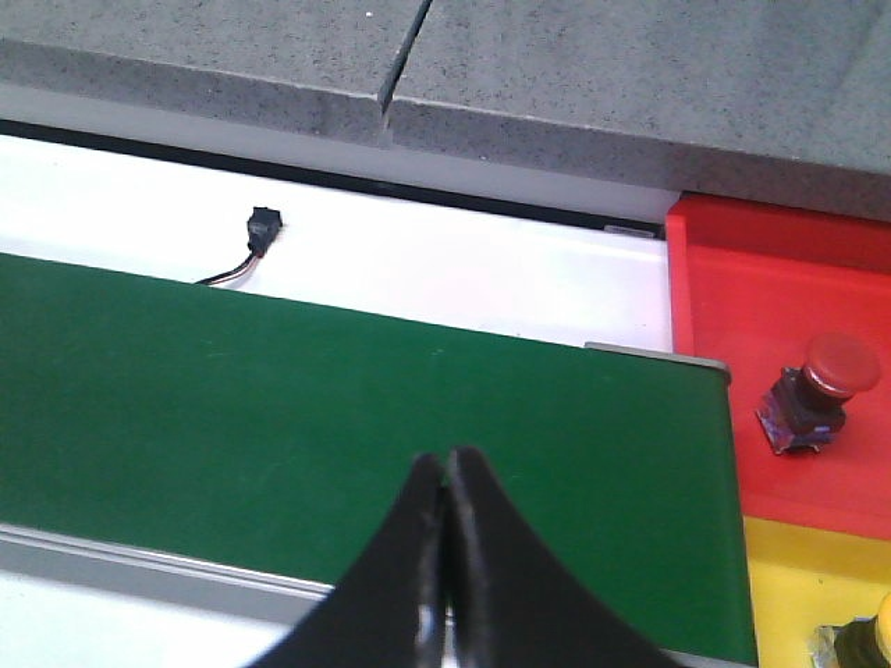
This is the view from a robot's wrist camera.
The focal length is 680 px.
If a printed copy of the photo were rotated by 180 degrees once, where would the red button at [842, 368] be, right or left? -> Left
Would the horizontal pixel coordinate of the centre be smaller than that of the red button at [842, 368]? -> Yes
